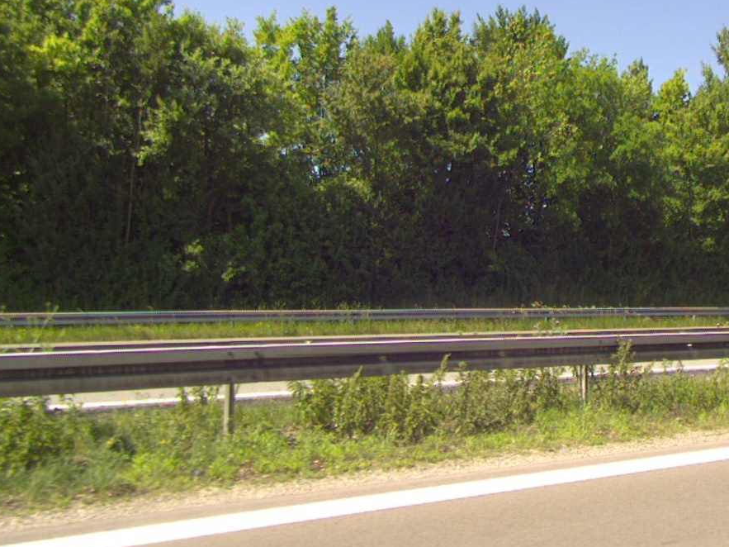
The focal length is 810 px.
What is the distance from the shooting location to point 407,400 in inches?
280

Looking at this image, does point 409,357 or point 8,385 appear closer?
point 8,385

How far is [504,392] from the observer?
7.96 metres

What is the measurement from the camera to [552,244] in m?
36.6

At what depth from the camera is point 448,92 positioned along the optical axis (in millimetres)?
32026

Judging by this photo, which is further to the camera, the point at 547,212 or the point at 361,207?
the point at 547,212

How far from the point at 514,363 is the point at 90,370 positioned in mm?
4111

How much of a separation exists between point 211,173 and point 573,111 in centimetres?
1679

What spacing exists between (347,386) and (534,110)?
2883 centimetres

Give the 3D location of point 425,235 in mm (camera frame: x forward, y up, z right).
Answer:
(32879, 1504, 2514)

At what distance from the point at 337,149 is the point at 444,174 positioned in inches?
209

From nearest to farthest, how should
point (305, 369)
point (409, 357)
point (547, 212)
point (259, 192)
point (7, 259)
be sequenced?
point (305, 369) < point (409, 357) < point (7, 259) < point (259, 192) < point (547, 212)

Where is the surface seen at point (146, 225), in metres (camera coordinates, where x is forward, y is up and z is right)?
(29.26, 1.61, -7.52)

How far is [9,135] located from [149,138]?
13.5ft

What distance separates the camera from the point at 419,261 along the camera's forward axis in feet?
111

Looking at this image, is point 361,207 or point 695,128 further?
point 695,128

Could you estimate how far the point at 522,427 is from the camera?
7.16 m

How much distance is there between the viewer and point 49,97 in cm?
2710

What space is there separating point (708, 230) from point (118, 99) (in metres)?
28.9

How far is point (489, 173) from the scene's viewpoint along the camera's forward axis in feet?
110

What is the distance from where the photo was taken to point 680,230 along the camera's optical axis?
3967 cm

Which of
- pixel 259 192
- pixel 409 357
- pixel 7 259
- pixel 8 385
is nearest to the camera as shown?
pixel 8 385

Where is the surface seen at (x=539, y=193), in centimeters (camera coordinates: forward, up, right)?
(3711, 355, 814)
